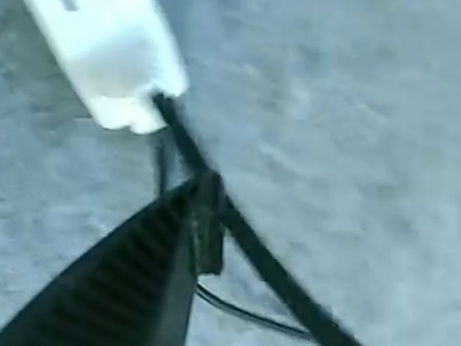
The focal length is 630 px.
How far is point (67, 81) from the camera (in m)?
0.200
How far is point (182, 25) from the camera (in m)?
0.200
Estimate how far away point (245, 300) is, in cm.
23.6
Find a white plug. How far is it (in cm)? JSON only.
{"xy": [94, 9], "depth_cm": 18.5}
